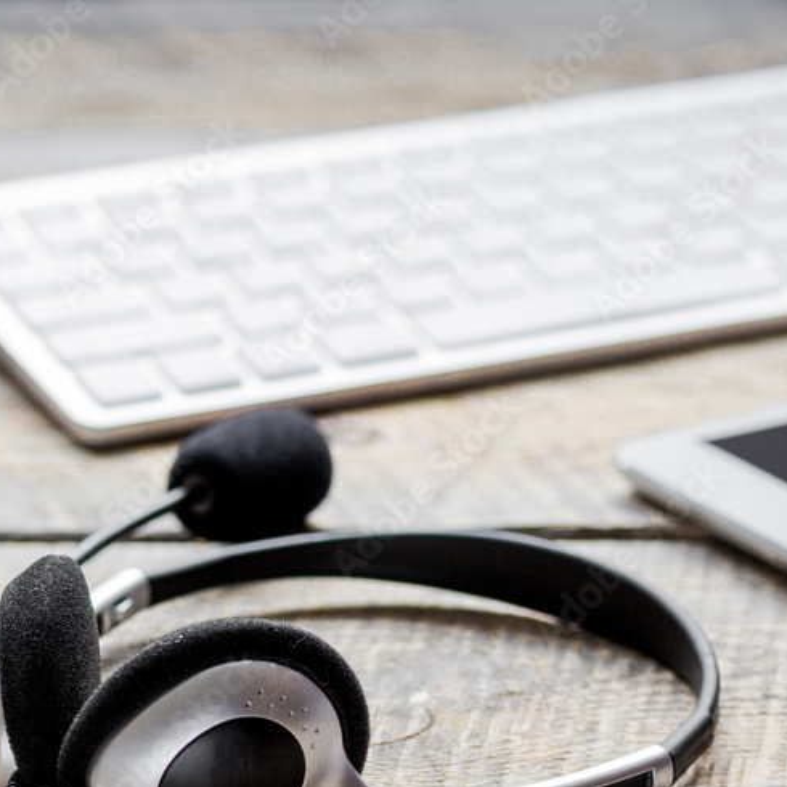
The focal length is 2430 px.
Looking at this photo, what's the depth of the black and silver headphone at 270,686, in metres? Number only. 0.467
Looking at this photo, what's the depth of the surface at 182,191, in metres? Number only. 0.752
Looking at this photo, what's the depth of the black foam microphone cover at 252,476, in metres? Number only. 0.593
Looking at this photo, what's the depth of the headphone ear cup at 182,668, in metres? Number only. 0.460
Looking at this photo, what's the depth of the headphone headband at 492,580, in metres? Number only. 0.580
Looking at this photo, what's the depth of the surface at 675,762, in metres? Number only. 0.501
